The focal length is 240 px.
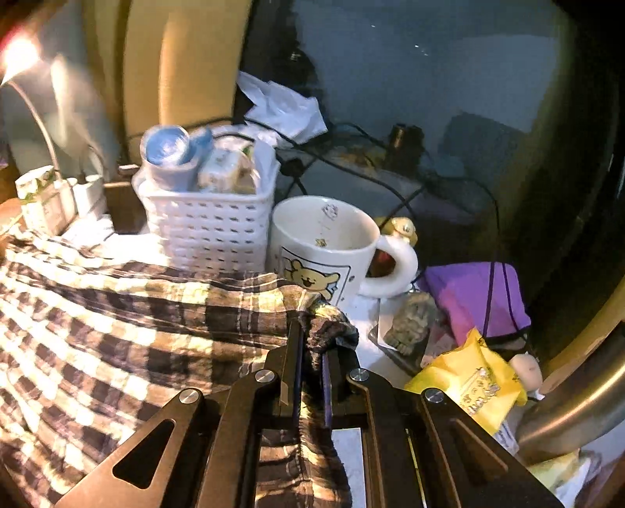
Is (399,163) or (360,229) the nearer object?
(360,229)

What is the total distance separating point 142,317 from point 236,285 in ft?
0.23

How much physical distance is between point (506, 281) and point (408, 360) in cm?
22.6

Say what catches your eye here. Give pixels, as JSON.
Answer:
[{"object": "yellow curtain", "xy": [195, 58]}, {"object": "dark window", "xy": [449, 77]}]

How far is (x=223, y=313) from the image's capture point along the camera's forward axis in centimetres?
12.3

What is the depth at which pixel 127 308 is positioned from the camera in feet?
0.42

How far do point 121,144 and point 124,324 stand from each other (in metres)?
0.20

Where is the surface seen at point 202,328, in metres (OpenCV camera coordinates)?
(-0.063, 0.035, 0.127)

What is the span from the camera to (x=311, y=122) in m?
0.21

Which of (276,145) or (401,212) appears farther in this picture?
(401,212)

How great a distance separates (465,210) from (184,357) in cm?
38.7

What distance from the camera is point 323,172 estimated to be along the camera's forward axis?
0.780 feet

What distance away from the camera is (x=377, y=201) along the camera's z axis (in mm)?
258

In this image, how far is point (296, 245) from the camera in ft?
0.58

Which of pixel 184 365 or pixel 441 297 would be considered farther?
pixel 441 297

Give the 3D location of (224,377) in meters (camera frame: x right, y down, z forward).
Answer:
(-0.051, 0.063, 0.123)

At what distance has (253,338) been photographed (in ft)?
0.42

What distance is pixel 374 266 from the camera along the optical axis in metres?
0.24
